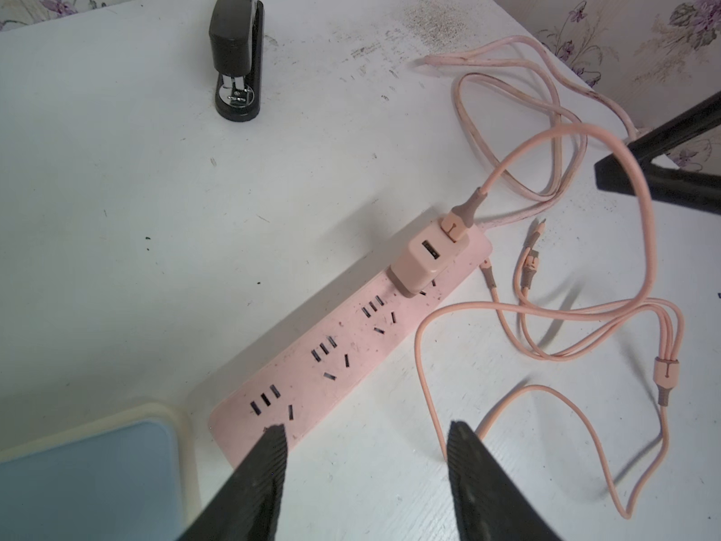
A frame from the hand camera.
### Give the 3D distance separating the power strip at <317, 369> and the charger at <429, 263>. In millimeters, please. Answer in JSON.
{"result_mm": 90}

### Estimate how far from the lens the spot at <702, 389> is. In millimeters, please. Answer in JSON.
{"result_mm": 277}

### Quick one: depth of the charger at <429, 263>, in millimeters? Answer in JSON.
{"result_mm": 176}

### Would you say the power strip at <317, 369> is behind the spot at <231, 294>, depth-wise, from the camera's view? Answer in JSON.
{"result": false}

